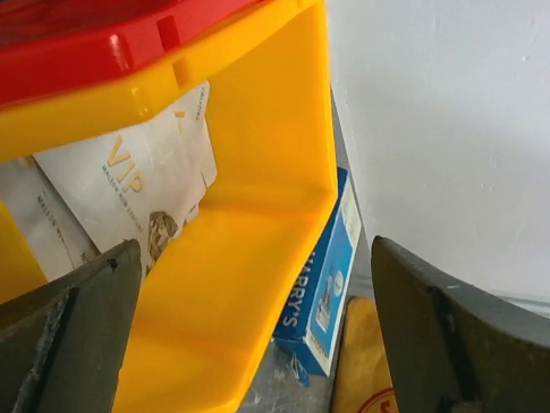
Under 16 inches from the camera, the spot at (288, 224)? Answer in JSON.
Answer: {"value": true}
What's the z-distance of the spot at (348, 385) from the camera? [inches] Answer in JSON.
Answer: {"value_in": 24.9}
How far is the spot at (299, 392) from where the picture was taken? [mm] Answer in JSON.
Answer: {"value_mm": 494}
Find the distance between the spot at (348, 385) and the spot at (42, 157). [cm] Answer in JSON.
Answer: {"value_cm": 58.4}
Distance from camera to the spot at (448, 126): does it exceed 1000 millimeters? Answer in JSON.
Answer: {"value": false}
